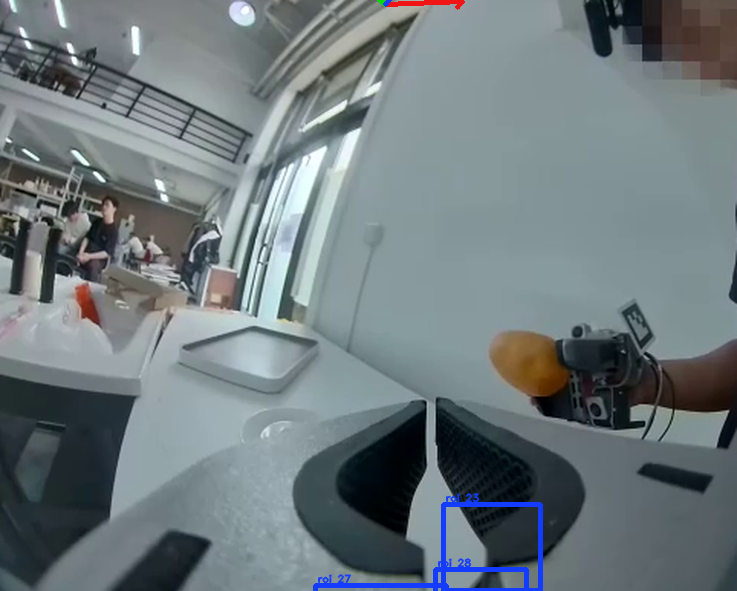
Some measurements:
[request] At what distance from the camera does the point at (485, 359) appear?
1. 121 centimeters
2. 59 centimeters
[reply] 2
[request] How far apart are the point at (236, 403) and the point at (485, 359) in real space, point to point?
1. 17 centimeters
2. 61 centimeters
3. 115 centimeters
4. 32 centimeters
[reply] 2
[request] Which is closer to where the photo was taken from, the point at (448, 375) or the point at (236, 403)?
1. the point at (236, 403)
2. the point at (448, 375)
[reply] 1
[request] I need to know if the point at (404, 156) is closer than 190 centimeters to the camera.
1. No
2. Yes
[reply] 2
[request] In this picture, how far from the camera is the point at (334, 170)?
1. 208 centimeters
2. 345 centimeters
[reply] 1
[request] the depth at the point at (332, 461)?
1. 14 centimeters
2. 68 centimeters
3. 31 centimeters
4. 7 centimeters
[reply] 4
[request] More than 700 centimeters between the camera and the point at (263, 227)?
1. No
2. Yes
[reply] 1
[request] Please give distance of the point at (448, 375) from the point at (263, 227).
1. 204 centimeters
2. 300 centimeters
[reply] 2
